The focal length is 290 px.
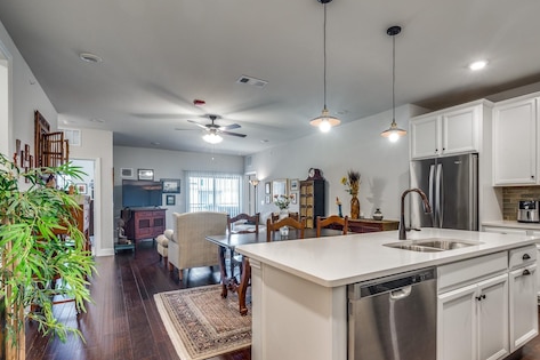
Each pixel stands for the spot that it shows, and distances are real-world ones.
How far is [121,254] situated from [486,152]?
7.01 metres

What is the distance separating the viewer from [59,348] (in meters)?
2.52

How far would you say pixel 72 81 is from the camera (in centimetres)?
401

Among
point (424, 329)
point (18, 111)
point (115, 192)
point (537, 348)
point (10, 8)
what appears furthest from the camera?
point (115, 192)

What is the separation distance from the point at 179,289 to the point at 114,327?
3.65ft

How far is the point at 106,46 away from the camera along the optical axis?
3.06 metres

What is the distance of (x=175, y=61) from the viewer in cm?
329

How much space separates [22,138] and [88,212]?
3.05 metres

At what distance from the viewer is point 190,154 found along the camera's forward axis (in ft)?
30.6

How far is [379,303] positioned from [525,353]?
74.7 inches

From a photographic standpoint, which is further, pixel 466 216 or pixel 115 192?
pixel 115 192

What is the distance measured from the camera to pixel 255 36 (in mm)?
2758

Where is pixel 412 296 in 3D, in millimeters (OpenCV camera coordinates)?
(695, 566, 1328)

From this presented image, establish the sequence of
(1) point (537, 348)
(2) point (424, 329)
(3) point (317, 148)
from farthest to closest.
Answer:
1. (3) point (317, 148)
2. (1) point (537, 348)
3. (2) point (424, 329)

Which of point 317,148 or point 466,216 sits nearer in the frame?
point 466,216

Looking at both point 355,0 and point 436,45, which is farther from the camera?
point 436,45

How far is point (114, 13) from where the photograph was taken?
2.52m

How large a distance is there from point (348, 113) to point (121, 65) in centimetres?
333

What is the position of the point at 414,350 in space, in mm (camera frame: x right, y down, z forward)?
(713, 834, 1322)

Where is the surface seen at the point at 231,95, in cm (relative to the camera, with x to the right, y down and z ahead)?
(-51, -115, 425)

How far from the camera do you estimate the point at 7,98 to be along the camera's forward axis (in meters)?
2.87

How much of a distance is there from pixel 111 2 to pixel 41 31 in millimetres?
929

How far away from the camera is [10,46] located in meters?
3.00
